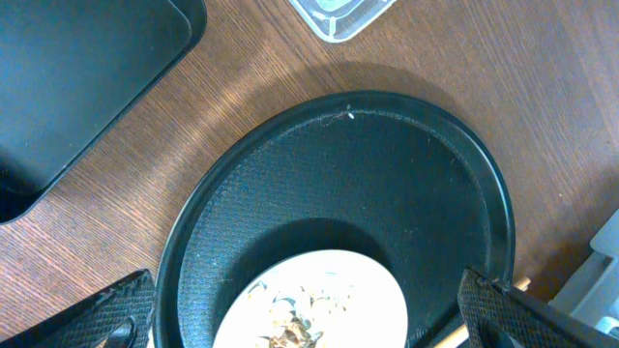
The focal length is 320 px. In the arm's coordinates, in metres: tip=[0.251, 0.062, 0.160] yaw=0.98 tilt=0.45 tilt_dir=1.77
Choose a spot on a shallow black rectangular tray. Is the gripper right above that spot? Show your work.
Shallow black rectangular tray: at (89, 51)
Spot straight below the gripper: (241, 186)
Gap right in the image ≈ -0.099 m
Gap up in the image ≈ 0.097 m
Image right, in the arm's axes = (cos(yaw), sin(yaw)) = (cos(0.98), sin(0.98)) = (0.557, 0.830)
Image up, in the arm's axes = (-sin(yaw), cos(yaw)) = (-0.830, 0.557)
Move = gap right × image right + gap up × image up = -0.099 × (0.557, 0.830) + 0.097 × (-0.830, 0.557) = (-0.136, -0.028) m
New position = tip + move = (0.251, 0.062) + (-0.136, -0.028) = (0.115, 0.034) m
Length of the move = √((-0.136)² + (-0.028)²) = 0.139 m
Lined up (within 0.02 m)? 0.139 ≥ 0.02, so no
